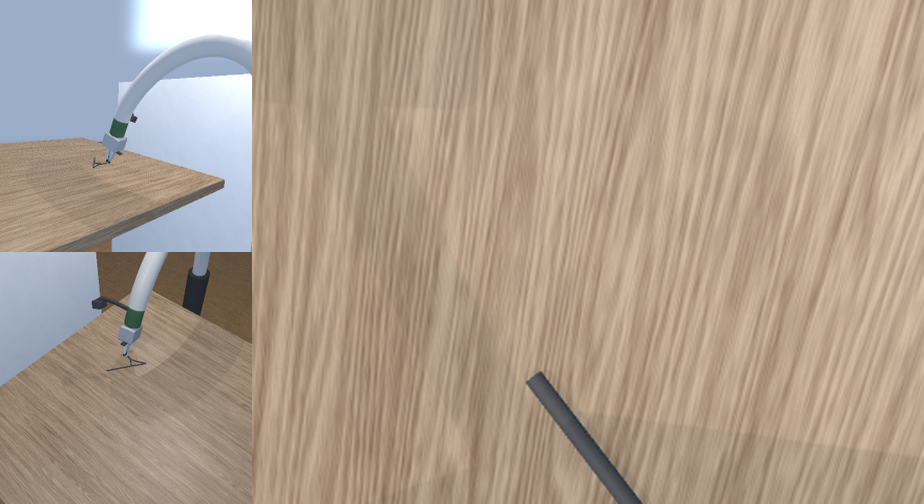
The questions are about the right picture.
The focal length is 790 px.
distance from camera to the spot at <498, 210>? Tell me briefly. Along the camera's viewing axis, the spot at <498, 210> is 192 mm out.
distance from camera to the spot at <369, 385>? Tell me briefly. Along the camera's viewing axis, the spot at <369, 385> is 226 mm out.
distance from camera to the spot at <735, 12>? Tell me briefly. Along the camera's viewing axis, the spot at <735, 12> is 153 mm out.
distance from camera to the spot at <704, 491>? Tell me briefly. Along the camera's viewing axis, the spot at <704, 491> is 181 mm out.
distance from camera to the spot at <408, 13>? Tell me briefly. Along the camera's viewing axis, the spot at <408, 13> is 192 mm out.
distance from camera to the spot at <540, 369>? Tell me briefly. Along the camera's viewing axis, the spot at <540, 369> is 196 mm out.
